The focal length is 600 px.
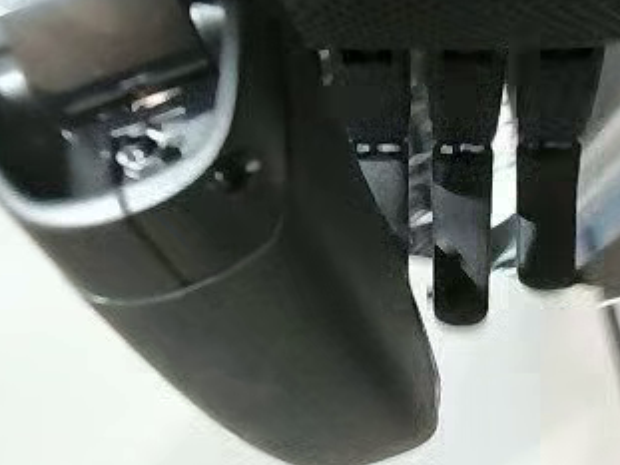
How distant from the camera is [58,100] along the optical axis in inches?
2.21

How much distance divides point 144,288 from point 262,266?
10mm

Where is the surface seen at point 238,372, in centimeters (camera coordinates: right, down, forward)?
(-0.8, 1.5, 6.7)

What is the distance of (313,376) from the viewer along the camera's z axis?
2.76 inches

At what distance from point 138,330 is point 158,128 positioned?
0.020m

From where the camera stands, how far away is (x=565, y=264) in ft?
0.466

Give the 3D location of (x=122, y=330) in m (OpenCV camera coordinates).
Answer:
(-0.018, 0.010, 0.064)

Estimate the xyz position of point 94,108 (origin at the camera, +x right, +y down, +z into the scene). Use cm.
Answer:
(-1.8, -1.0, 5.6)

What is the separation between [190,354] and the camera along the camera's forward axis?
0.064 m

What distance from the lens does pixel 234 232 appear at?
0.179 ft

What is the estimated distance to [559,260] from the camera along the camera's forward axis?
0.465 ft

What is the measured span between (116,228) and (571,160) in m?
0.113

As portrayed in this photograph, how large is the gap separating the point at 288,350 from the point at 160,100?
0.090ft

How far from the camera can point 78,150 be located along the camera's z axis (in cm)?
5.6

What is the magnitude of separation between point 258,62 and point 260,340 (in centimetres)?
2.7

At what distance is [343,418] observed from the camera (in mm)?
78

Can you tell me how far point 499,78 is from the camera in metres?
0.127

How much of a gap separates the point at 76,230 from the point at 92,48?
15 millimetres
